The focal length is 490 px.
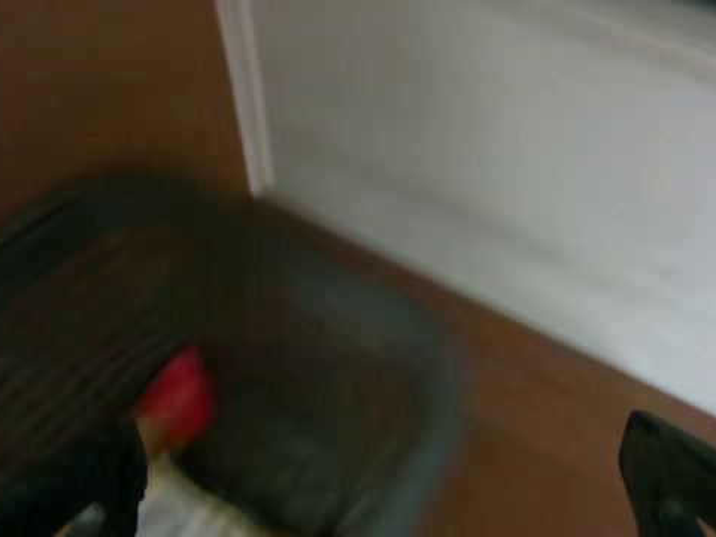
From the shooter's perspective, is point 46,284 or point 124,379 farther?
point 124,379

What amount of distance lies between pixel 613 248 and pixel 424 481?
37.1 centimetres

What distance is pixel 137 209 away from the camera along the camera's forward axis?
0.364 metres

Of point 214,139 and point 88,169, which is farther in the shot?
point 214,139

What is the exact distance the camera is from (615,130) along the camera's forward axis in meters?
0.417

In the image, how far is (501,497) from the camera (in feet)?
1.654

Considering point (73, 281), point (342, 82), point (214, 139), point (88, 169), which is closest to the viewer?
point (73, 281)

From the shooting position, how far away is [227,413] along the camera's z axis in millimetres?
513

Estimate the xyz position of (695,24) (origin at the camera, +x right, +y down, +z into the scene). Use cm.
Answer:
(25.2, -18.2, 34.3)

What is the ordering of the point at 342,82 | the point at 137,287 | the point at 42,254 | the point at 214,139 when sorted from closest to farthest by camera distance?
the point at 42,254, the point at 137,287, the point at 342,82, the point at 214,139

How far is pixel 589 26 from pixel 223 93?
428 mm

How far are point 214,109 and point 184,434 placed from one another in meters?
0.384

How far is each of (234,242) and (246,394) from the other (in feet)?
0.757

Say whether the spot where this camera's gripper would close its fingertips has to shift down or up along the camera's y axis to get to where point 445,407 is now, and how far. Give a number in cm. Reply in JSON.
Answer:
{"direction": "down", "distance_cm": 4.4}

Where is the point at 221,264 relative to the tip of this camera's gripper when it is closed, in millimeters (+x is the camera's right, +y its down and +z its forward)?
(-108, -37, 281)

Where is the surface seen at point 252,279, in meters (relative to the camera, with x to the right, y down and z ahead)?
(-0.077, 0.008, 0.364)

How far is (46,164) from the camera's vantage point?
46.8 cm

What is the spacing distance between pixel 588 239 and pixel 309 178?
0.369 m

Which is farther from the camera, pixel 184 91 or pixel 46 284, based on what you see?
pixel 184 91

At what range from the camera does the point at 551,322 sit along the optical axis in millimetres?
619

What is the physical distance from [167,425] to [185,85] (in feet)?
1.216

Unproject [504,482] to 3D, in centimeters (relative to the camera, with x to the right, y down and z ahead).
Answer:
(16.0, 23.3, 51.4)

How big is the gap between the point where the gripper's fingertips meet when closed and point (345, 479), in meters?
0.419

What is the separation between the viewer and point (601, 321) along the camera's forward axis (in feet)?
1.872

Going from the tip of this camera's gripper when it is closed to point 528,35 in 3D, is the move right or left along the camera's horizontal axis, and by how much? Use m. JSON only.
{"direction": "right", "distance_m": 0.142}

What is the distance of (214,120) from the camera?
2.037 ft

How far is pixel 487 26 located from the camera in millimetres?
420
